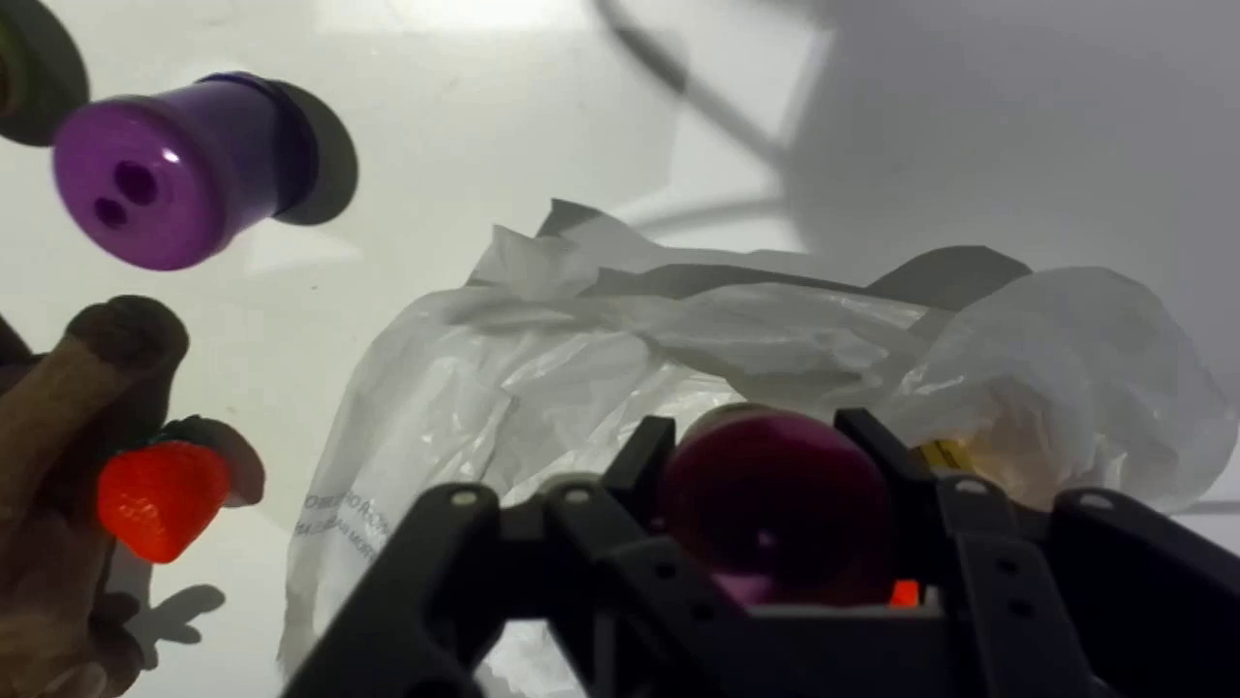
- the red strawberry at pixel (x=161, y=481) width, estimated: 4.1 cm
